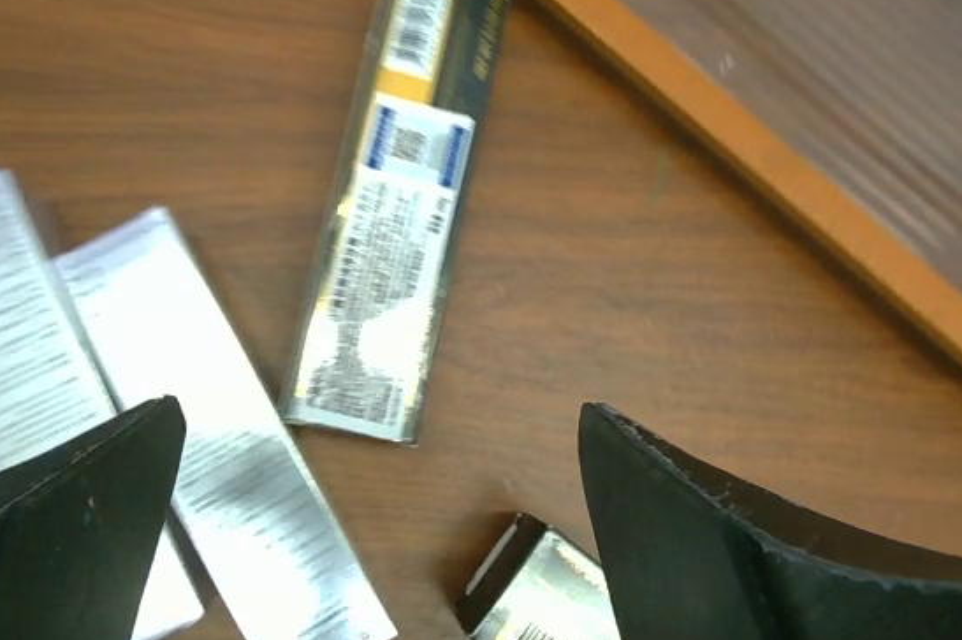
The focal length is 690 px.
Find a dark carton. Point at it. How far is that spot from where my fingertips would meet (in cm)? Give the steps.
Where the fingertips would meet: at (377, 416), depth: about 14.8 cm
Dark carton: at (396, 210), depth: about 24.5 cm
Forward = object depth - fingertip depth = 24.5 - 14.8 = 9.7 cm
Right of the fingertips: about 0.1 cm
Down from the fingertips: about -5.7 cm
Straight-line distance = sqrt(forward^2 + right^2 + down^2) = sqrt(9.7^2 + 0.1^2 + (-5.7)^2) = 11.3 cm
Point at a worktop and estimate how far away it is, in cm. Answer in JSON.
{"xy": [106, 34], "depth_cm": 28.7}
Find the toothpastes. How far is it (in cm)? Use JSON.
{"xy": [229, 526], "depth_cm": 22.5}
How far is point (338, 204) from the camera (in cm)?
24.4
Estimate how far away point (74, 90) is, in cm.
28.2
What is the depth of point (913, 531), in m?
0.290
